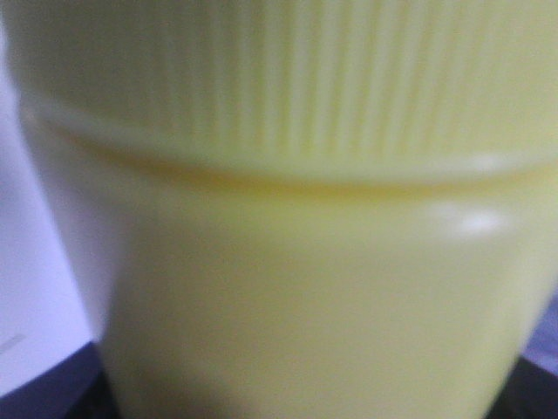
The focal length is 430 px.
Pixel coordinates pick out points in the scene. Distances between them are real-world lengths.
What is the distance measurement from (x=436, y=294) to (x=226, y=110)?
0.053 m

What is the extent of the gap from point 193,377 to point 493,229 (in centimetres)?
7.2

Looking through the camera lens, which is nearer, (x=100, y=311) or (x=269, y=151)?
(x=100, y=311)

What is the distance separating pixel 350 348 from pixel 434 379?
14 mm

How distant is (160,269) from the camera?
0.204 ft

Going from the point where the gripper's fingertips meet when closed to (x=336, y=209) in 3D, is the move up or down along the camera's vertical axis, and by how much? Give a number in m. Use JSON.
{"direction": "up", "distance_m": 0.030}

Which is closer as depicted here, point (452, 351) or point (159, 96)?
point (452, 351)

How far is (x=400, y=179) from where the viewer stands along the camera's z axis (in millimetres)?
98

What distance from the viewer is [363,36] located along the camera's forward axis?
9.0 centimetres

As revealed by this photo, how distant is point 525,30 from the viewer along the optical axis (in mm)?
106

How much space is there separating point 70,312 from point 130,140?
0.262 meters

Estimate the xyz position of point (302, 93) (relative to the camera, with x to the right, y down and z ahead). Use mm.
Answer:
(5, -22, 89)

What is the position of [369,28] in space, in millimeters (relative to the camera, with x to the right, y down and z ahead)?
(19, -36, 90)

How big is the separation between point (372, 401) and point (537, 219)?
6.6 centimetres

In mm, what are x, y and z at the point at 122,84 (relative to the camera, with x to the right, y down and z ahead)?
(-34, -25, 95)

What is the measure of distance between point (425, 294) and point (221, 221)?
35 mm

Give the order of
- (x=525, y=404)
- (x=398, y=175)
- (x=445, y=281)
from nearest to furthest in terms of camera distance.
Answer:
(x=525, y=404)
(x=445, y=281)
(x=398, y=175)

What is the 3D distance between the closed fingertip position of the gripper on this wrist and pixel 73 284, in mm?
240

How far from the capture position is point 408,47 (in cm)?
9.5

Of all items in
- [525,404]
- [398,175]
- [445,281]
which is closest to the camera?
[525,404]

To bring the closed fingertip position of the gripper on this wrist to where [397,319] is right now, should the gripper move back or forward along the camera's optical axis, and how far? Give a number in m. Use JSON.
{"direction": "back", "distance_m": 0.037}

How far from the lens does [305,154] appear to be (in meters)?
0.092

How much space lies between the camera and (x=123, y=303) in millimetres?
64

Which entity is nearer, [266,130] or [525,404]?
[525,404]

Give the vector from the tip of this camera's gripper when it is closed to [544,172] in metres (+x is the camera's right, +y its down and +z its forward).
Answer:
(0.071, -0.039, 0.003)

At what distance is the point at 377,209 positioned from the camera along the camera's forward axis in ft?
0.279

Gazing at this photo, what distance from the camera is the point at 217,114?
8.9 centimetres
